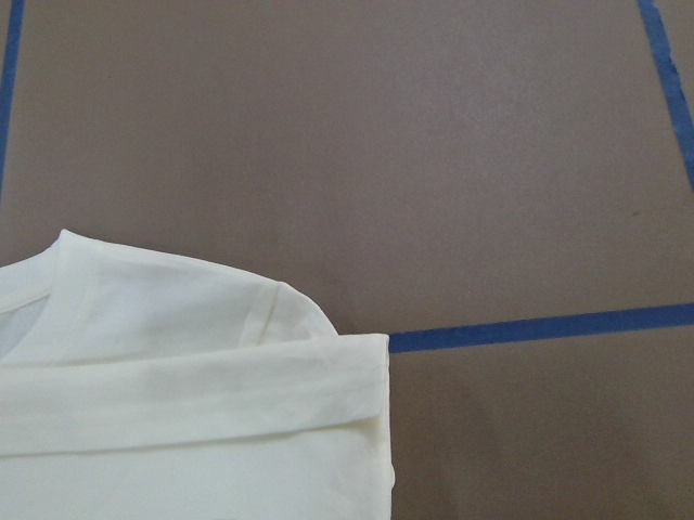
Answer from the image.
What's the depth of the surface at column 665, row 103 in this frame?
A) 38.7cm
B) 17.9cm
C) 26.4cm
C

How much distance lies between the surface at column 377, row 341 and the surface at column 449, row 294, point to point?
A) 2.0cm
B) 3.0cm
C) 1.3cm
D) 4.4cm
D

How far away from the viewer does the surface at column 213, row 447 sit?
A) 24.6cm
B) 42.6cm
C) 73.9cm
A

The surface at column 191, row 261 is how far from the camera?
A) 27.5cm
B) 7.5cm
C) 14.4cm
A

Give me the depth of the surface at column 377, row 341.
A) 10.4cm
B) 15.8cm
C) 24.1cm
D) 36.7cm
C

How far apart, point to point, are the surface at column 311, row 117 and the surface at column 191, row 261?
A) 10.7cm
B) 20.6cm
A

How far back from the lens is the surface at column 449, row 294?
A) 25.3cm
B) 11.9cm
A

Depth comparison between the surface at column 311, row 117 and the surface at column 526, row 264: which is farther?
A) the surface at column 526, row 264
B) the surface at column 311, row 117
B

